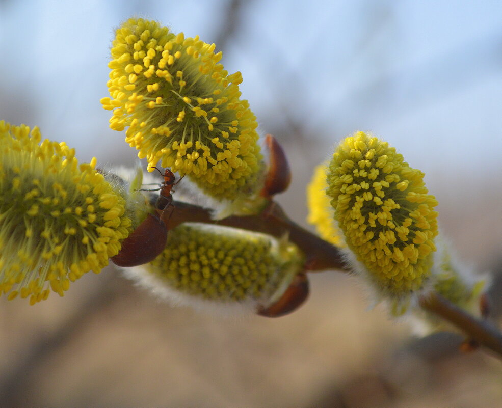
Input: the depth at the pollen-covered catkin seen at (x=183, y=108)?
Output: 3.3 inches
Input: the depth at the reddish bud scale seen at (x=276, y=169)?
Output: 3.8 inches
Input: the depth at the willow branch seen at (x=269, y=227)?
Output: 3.9 inches
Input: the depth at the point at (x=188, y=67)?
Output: 3.3 inches
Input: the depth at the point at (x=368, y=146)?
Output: 3.3 inches
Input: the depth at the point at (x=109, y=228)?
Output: 3.1 inches
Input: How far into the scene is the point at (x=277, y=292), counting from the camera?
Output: 4.0 inches
